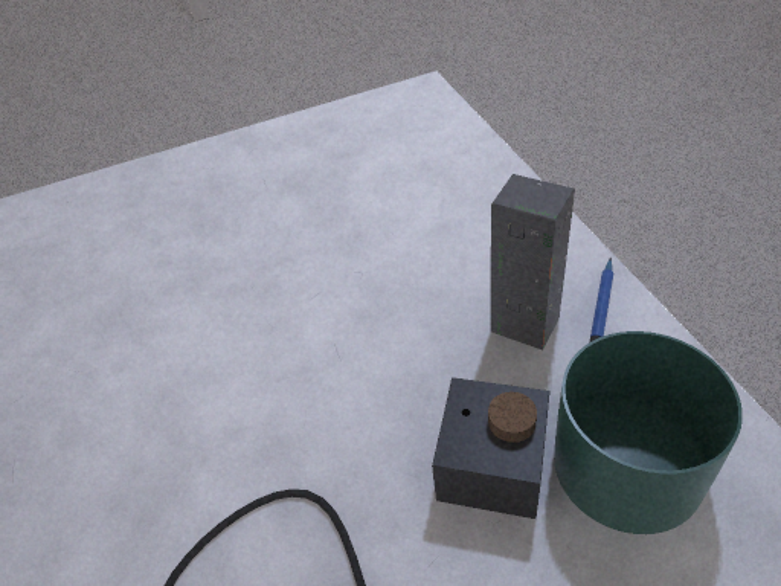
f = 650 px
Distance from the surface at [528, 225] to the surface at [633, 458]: 169 millimeters
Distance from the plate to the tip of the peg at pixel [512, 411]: 11 millimeters
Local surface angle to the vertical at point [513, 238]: 0°
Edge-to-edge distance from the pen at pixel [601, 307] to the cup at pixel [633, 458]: 45 millimeters
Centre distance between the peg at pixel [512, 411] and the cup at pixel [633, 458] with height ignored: 77 millimeters
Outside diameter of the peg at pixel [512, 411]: 30 millimeters
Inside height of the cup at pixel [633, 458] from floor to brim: 72 millimeters
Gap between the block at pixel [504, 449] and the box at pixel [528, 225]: 69 millimeters
